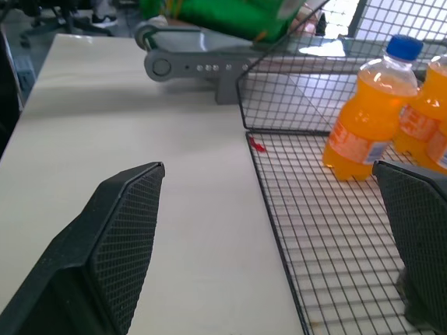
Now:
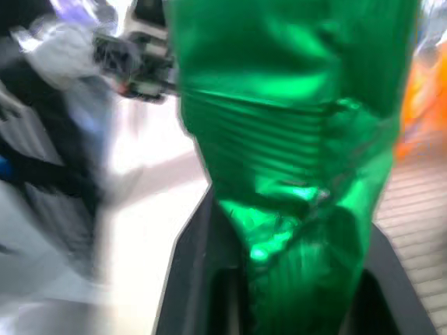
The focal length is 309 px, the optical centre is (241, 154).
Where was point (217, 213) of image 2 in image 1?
on the gripper
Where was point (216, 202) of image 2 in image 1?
on the gripper
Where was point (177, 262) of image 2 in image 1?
on the gripper
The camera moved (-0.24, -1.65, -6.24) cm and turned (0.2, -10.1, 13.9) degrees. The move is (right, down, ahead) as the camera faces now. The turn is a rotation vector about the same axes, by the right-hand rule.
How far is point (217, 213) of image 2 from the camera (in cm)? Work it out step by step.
In image 1: it moves with the camera, so can't triangulate
Depth ≈ 6.5 cm
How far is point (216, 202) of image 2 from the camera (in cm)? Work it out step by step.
In image 1: it moves with the camera, so can't triangulate
Depth ≈ 6.5 cm
